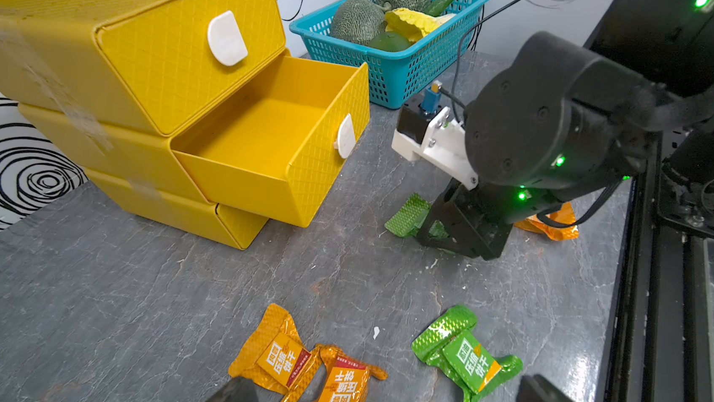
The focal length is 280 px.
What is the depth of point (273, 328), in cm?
28.3
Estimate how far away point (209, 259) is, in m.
0.34
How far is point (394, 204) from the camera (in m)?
0.38
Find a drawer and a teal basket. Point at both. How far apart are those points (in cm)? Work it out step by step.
Drawer: pixel (260, 158), depth ≈ 32.3 cm
Teal basket: pixel (400, 71), depth ≈ 45.3 cm
Offset in the image plane ≈ 23.1 cm
Depth offset = 45.3 - 32.3 = 13.0 cm
Straight-line distance = √(offset in the image plane² + depth offset²) = √(23.1² + 13.0²) = 26.5 cm
